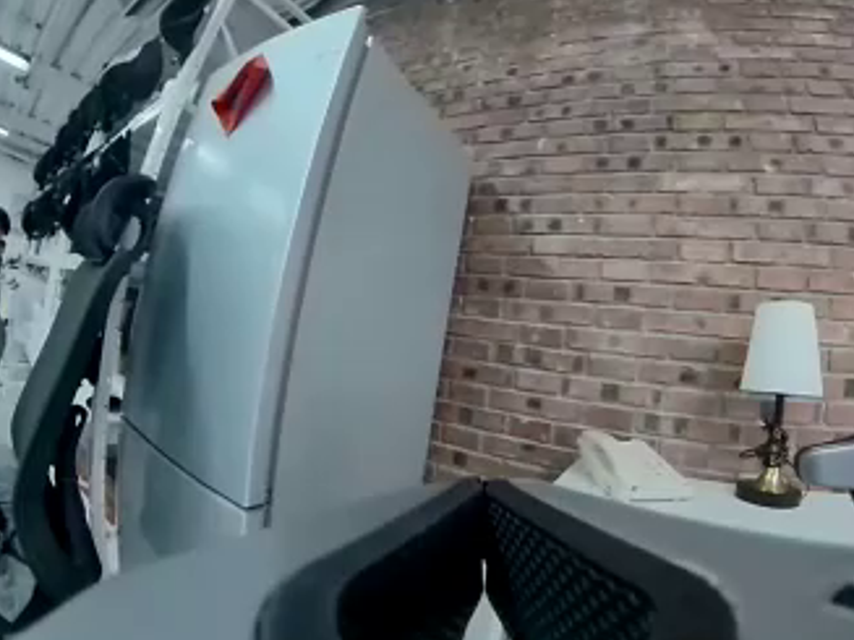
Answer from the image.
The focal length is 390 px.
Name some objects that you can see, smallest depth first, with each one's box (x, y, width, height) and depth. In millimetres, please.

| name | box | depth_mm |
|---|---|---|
| white refrigerator | [118, 8, 352, 559] | 547 |
| table lamp | [736, 300, 87, 209] | 599 |
| red object | [212, 55, 60, 78] | 649 |

